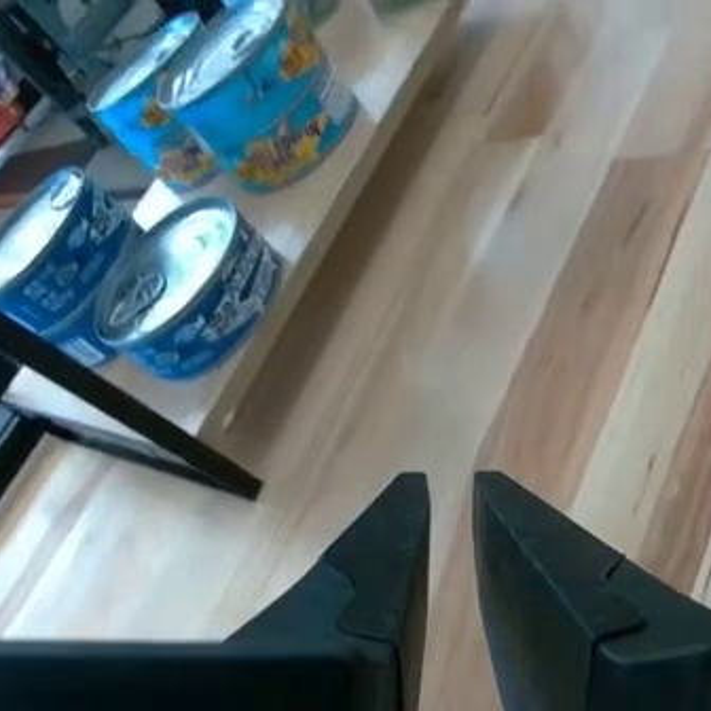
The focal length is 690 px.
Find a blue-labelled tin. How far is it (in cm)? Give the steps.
Location: (193, 282)
Endpoints: (128, 355), (252, 230)
Apparent size = sqrt((252 - 128)^2 + (355 - 230)^2) = 176 px
Actual size ≈ 7.6 cm
Depth = focal length * actual size / apparent size = 690 * 7.6 / 176 = 29.8 cm
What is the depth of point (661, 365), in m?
0.240
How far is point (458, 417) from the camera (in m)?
0.276
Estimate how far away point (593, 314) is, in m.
0.268
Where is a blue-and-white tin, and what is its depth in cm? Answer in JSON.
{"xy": [138, 123], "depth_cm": 39.2}
